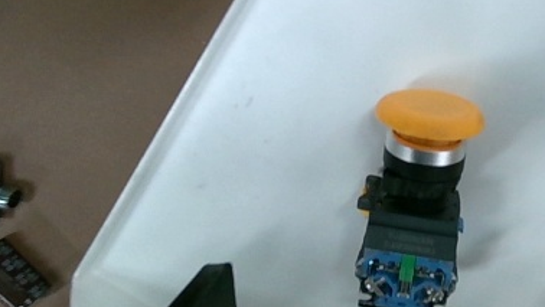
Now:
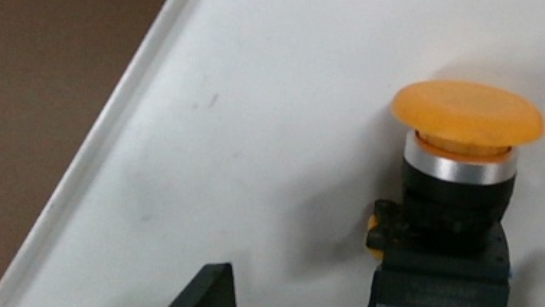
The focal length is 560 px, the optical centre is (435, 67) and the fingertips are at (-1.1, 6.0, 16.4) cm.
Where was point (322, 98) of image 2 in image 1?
[327, 100]
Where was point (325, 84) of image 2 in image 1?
[329, 89]
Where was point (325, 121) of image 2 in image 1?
[329, 116]
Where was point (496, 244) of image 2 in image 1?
[451, 208]
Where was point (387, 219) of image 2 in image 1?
[374, 189]
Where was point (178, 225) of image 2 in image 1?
[223, 191]
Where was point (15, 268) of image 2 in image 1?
[111, 220]
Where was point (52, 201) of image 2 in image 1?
[137, 172]
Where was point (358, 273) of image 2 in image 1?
[352, 225]
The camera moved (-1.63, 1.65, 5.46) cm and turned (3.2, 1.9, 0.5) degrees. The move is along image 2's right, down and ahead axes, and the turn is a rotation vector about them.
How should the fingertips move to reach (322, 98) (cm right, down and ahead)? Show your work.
Same point in image 1: (327, 100)
Lens distortion: small
Without the rotation = (327, 100) rotated by (-3.2, -1.9, -0.5) degrees = (307, 133)
Disparity in y = 133 − 98 = 35 px
Pixels from centre = 133 − 67 = 66 px
Depth = (focal length × move down − pixels from centre × move ahead) / disparity = (560 × 1.65 − 66 × 5.46) / 35 = (924 − 360.36) / 35 = 563.64 / 35 = 16.1 cm
Right of the camera = (x − centre x) × depth / focal length = (322 − 435) × 16.1 / 560 = -3.2 cm
Down from the camera = (y − centre y) × depth / focal length = (98 − 67) × 16.1 / 560 = 0.9 cm
Offset = (right, down, depth) − fingertips = (-3.2, 0.9, 16.1) − (-1.1, 6.0, 16.4) = (-2.1, -5.1, -0.3) cm
If I closed now, would that point be between the fingertips? no
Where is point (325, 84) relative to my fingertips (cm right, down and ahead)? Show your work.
Same point in image 1: (329, 89)
Lens distortion: small
Without the rotation = (329, 89) rotated by (-3.2, -1.9, -0.5) degrees = (310, 122)
Disparity in y = 122 − 84 = 38 px
Pixels from centre = 122 − 67 = 55 px
Depth = (focal length × move down − pixels from centre × move ahead) / disparity = (560 × 1.65 − 55 × 5.46) / 38 = (924 − 300.3) / 38 = 623.7 / 38 = 16.4 cm
Right of the camera = (x − centre x) × depth / focal length = (325 − 435) × 16.4 / 560 = -3.2 cm
Down from the camera = (y − centre y) × depth / focal length = (84 − 67) × 16.4 / 560 = 0.5 cm
Offset = (right, down, depth) − fingertips = (-3.2, 0.5, 16.4) − (-1.1, 6.0, 16.4) = (-2.1, -5.5, 0.0) cm
If I closed now, would that point be between the fingertips? no
